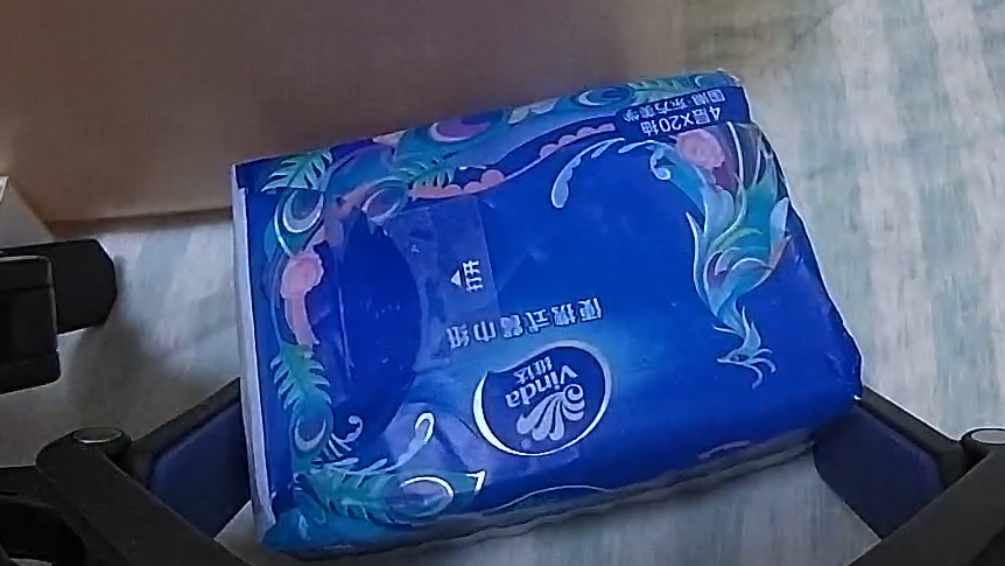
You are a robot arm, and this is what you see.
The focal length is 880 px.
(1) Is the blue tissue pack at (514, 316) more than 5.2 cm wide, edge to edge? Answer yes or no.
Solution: Yes.
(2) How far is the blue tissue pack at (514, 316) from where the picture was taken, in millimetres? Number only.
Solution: 114
